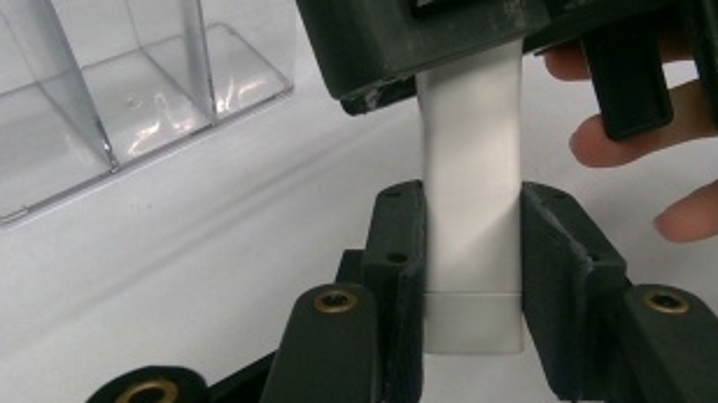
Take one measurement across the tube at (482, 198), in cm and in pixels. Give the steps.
True span: about 1.9 cm
Edges: (427, 198), (518, 198)
Span in the image = 518 - 427 = 91 px
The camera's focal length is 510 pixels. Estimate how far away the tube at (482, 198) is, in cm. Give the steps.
Distance from the camera = focal length * true span / span in the image = 510 * 1.9 / 91 = 10.6 cm
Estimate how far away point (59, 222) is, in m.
0.170
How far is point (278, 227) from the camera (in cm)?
19.0
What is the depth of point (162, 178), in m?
0.190
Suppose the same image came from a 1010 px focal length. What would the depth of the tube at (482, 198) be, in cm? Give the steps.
Distance from the camera = focal length * true span / span in the image = 1010 * 1.9 / 91 = 21.1 cm
